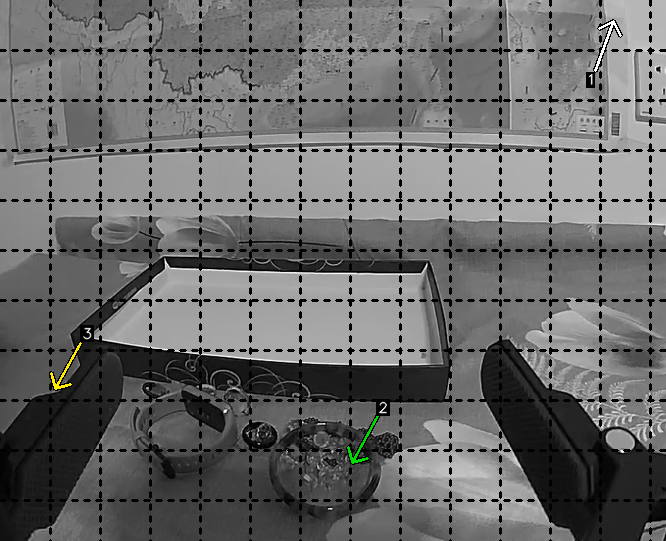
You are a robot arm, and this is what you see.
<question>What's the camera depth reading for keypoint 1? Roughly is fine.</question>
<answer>399 millimetres.</answer>
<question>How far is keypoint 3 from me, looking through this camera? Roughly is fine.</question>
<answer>299 millimetres.</answer>
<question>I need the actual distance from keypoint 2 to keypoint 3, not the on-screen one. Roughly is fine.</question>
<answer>242 millimetres.</answer>
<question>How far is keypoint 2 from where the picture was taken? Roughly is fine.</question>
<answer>240 millimetres.</answer>
